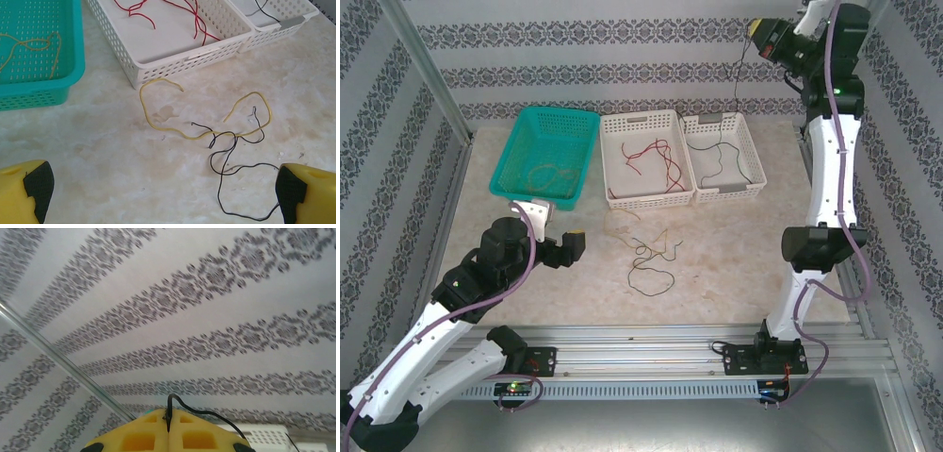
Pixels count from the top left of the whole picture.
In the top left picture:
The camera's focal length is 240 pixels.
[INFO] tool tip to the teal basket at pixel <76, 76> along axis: 20cm
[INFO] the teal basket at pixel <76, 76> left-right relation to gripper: Left
